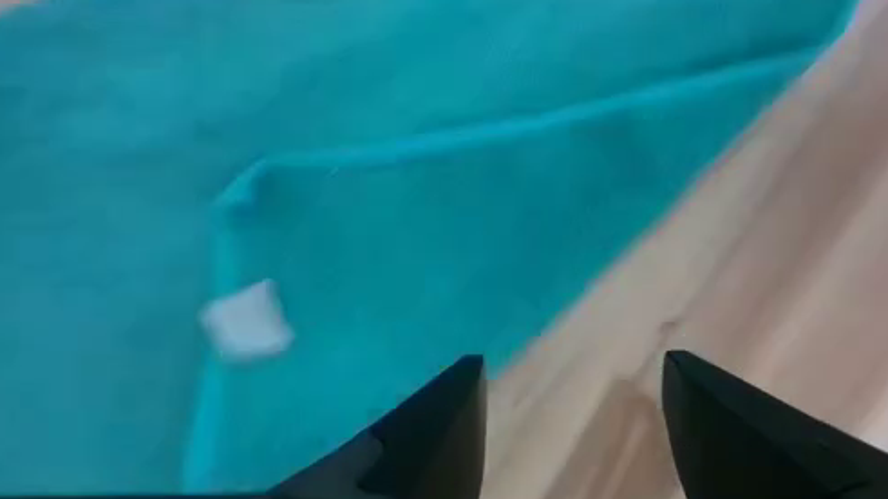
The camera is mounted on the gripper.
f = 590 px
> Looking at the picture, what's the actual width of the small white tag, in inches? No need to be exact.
Approx. 1 in.
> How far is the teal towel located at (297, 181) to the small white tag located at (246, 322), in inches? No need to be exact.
Approx. 2 in.
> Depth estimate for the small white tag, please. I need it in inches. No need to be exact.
Approx. 7 in.
